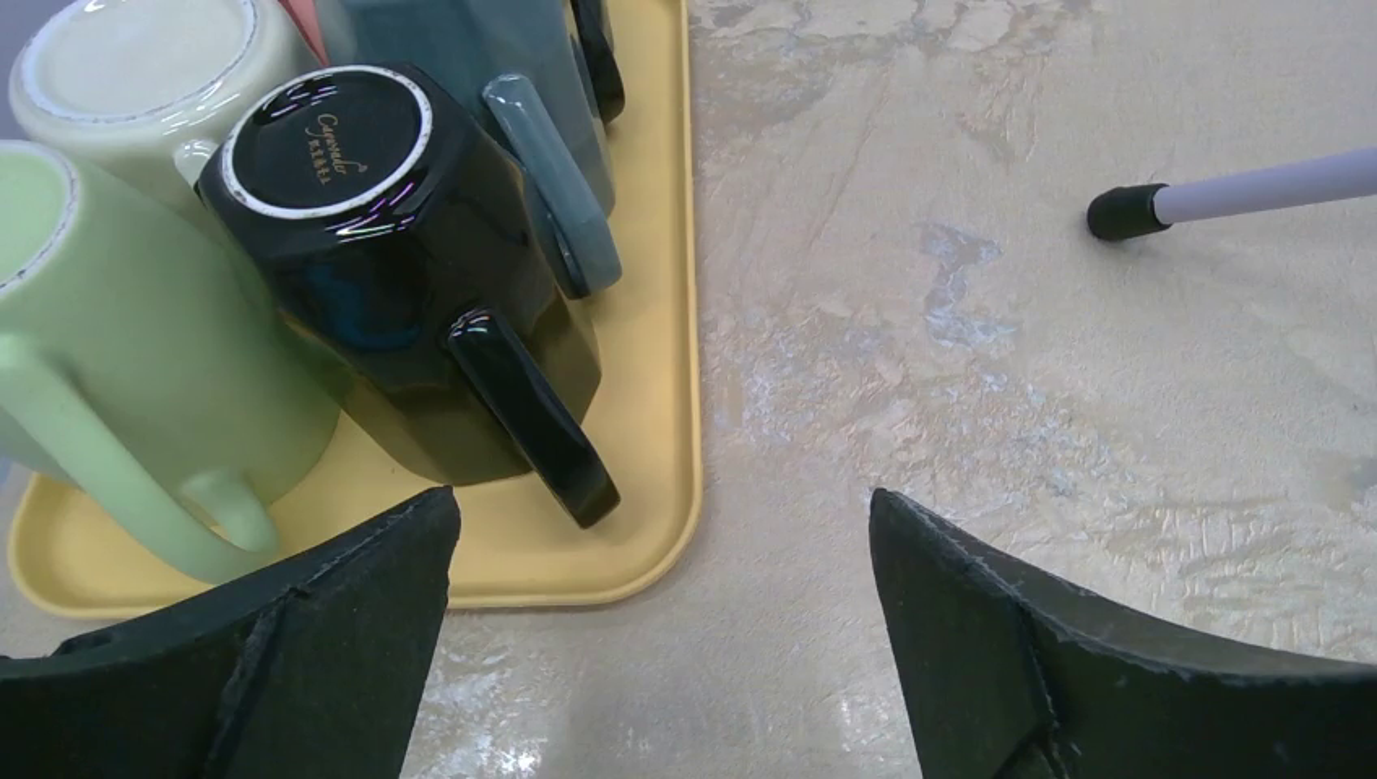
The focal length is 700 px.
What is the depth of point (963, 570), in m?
0.099
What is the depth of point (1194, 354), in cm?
24.8
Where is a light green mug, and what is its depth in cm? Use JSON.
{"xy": [114, 357], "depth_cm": 16.9}
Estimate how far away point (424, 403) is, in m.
0.185
